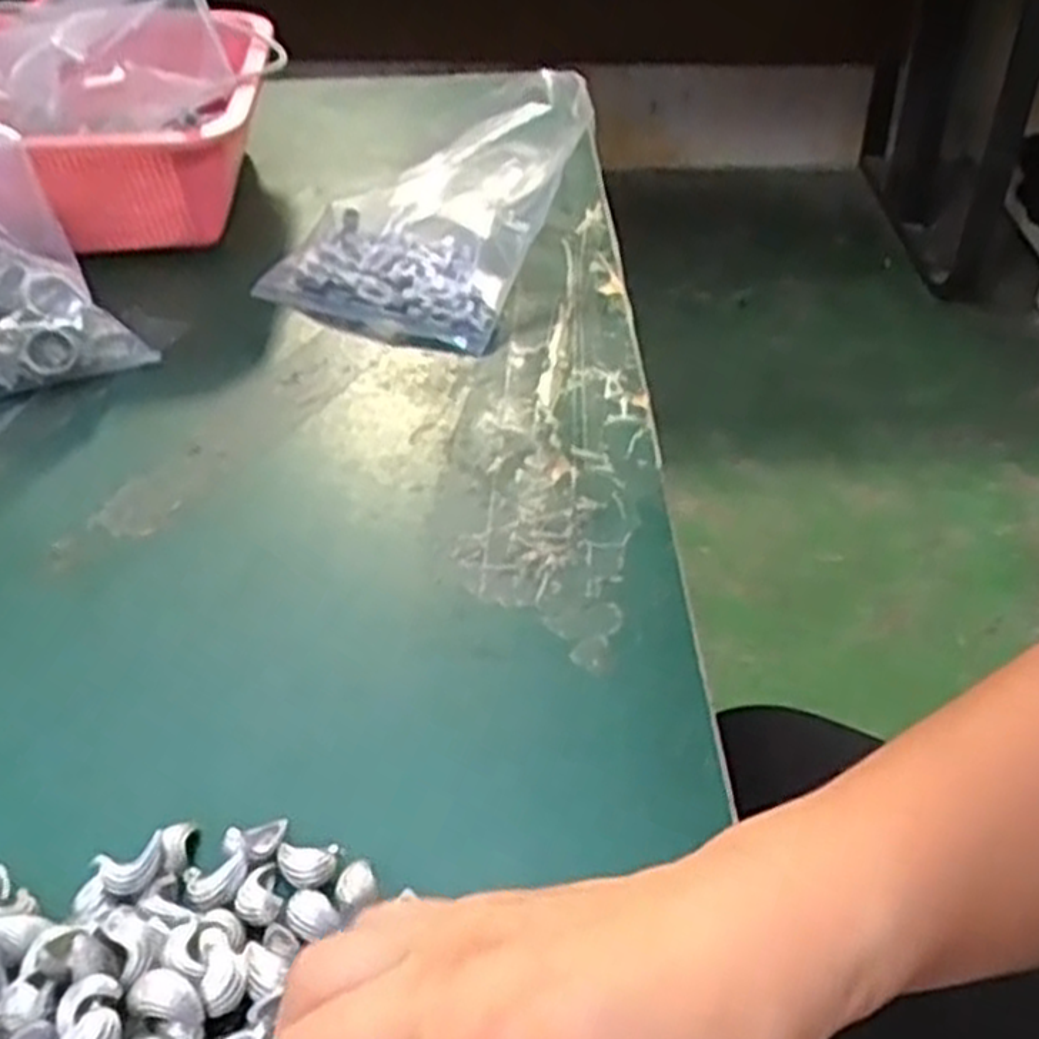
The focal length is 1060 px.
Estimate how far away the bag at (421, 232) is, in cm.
59.5
